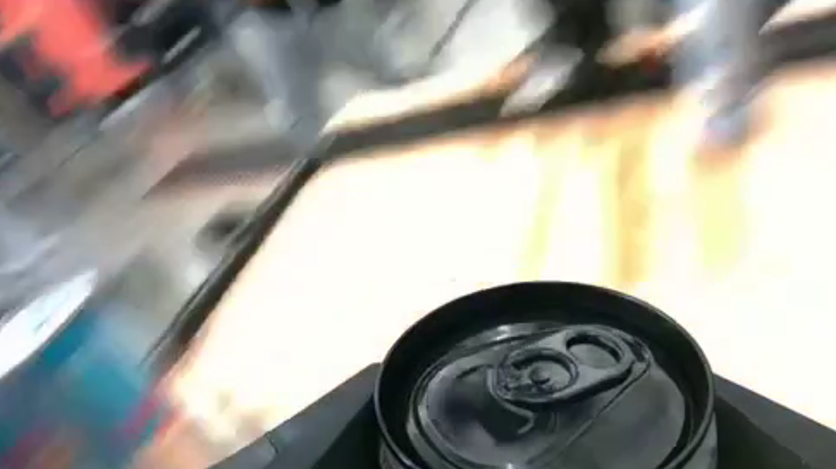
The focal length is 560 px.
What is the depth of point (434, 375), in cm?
9.6
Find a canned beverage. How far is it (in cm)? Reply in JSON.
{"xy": [546, 383], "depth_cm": 8.7}
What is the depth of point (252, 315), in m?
0.545
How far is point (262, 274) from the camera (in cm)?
59.7
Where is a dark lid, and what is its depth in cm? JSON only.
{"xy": [546, 420], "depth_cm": 8.2}
